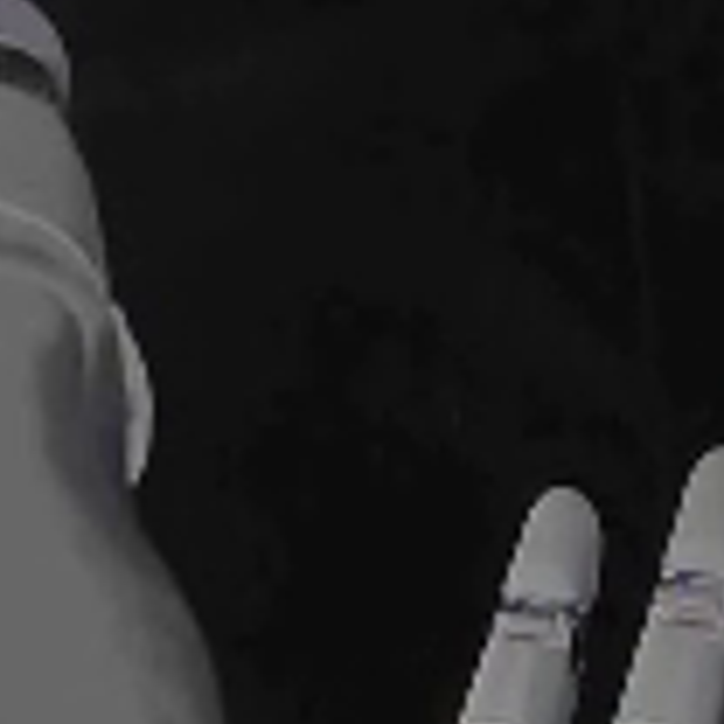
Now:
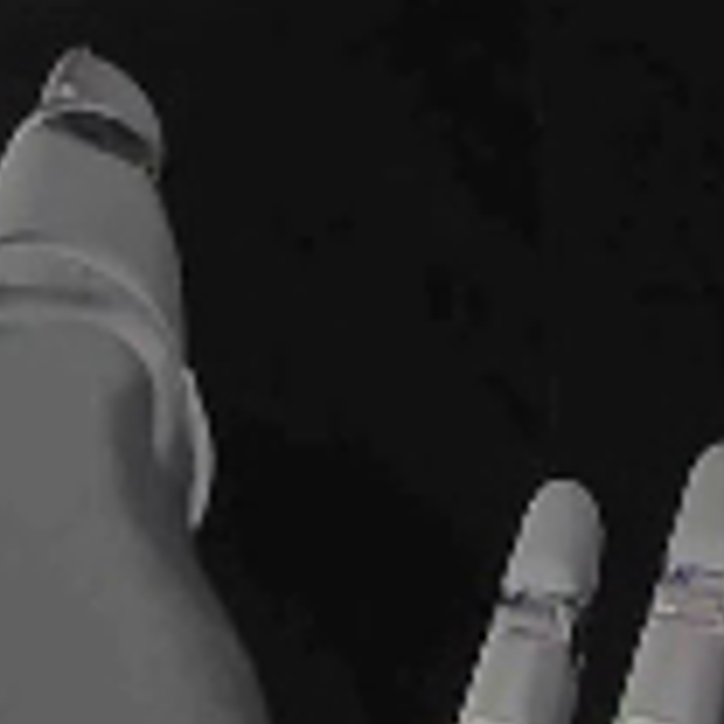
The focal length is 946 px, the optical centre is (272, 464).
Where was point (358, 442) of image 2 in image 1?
[451, 565]
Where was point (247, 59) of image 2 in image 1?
[325, 162]
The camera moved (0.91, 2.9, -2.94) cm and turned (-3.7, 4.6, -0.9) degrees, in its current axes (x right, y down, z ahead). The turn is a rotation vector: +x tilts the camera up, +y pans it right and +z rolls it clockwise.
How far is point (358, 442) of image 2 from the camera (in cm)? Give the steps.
In image 1: (451, 565)
Lens distortion: too large to triangulate
Depth by eye: about 70.5 cm
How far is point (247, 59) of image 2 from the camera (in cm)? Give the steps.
In image 1: (325, 162)
Lens distortion: too large to triangulate
Depth by eye: about 79.6 cm
